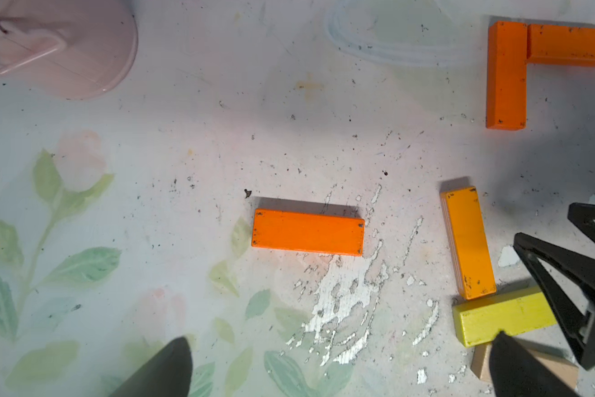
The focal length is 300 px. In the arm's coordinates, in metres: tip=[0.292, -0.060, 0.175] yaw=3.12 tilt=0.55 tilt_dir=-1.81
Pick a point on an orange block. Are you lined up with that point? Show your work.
Orange block: at (290, 231)
Going straight down, the gripper lands at: (314, 249)
Error right in the image: about -0.019 m
Error up in the image: about 0.014 m
Image right, in the arm's axes = (cos(yaw), sin(yaw)) = (cos(3.12), sin(3.12)) = (-1.000, 0.022)
Image up, in the arm's axes = (-sin(yaw), cos(yaw)) = (-0.022, -1.000)
Move = error right * image right + error up * image up = -0.019 * (-1.000, 0.022) + 0.014 * (-0.022, -1.000) = (0.019, -0.014) m
New position = tip + move = (0.292, -0.060) + (0.019, -0.014) = (0.311, -0.074) m
Length of the move = sqrt(0.019^2 + (-0.014)^2) = 0.024 m
Lined up (within 0.02 m)? 0.024 >= 0.02, so no
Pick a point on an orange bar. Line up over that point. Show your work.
Orange bar: at (507, 33)
Going straight down, the gripper lands at: (314, 249)
Error right in the image: about 0.170 m
Error up in the image: about 0.175 m
Image right, in the arm's axes = (cos(yaw), sin(yaw)) = (cos(3.12), sin(3.12)) = (-1.000, 0.022)
Image up, in the arm's axes = (-sin(yaw), cos(yaw)) = (-0.022, -1.000)
Move = error right * image right + error up * image up = 0.170 * (-1.000, 0.022) + 0.175 * (-0.022, -1.000) = (-0.174, -0.171) m
New position = tip + move = (0.292, -0.060) + (-0.174, -0.171) = (0.118, -0.231) m
Length of the move = sqrt((-0.174)^2 + (-0.171)^2) = 0.244 m
Lined up already (within 0.02 m)? 0.244 >= 0.02, so no
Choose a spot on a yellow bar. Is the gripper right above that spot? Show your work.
Yellow bar: at (517, 312)
Going straight down, the gripper lands at: (314, 249)
Error right in the image: about 0.173 m
Error up in the image: about -0.053 m
Image right, in the arm's axes = (cos(yaw), sin(yaw)) = (cos(3.12), sin(3.12)) = (-1.000, 0.022)
Image up, in the arm's axes = (-sin(yaw), cos(yaw)) = (-0.022, -1.000)
Move = error right * image right + error up * image up = 0.173 * (-1.000, 0.022) + (-0.053) * (-0.022, -1.000) = (-0.172, 0.057) m
New position = tip + move = (0.292, -0.060) + (-0.172, 0.057) = (0.120, -0.003) m
Length of the move = sqrt((-0.172)^2 + 0.057^2) = 0.181 m
Lined up (within 0.02 m)? 0.181 >= 0.02, so no
